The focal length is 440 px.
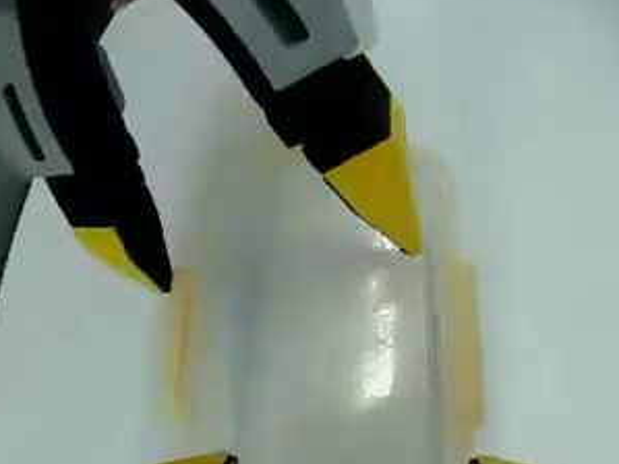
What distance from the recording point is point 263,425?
20.9cm

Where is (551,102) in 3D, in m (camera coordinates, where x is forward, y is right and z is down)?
(0.264, 0.169, -0.094)

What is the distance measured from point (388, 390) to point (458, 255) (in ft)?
0.272

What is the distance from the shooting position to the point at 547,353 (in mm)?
199

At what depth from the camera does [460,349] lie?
20.9 cm

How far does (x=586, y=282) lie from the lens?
0.210 meters

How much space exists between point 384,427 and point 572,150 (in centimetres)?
21.0

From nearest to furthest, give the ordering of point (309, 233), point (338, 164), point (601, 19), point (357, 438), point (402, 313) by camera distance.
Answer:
point (338, 164)
point (357, 438)
point (402, 313)
point (309, 233)
point (601, 19)

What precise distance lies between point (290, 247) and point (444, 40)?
0.201 meters

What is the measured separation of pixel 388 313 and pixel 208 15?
180mm

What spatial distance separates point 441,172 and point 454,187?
0.012 m

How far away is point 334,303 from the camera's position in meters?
0.231

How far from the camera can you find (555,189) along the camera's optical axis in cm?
23.7

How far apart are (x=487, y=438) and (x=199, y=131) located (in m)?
0.266

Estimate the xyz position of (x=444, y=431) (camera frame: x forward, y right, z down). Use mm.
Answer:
(193, 66, 99)

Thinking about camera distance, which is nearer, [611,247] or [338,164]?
[338,164]

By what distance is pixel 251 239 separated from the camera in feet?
0.840

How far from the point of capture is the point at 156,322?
0.800ft

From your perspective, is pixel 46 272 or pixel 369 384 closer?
pixel 369 384

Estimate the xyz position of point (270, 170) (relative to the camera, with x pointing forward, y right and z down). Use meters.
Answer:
(0.274, -0.025, -0.039)

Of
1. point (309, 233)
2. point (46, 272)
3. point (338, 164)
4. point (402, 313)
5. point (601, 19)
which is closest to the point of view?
point (338, 164)

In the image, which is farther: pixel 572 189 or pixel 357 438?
pixel 572 189

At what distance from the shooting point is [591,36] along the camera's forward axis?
0.288 m
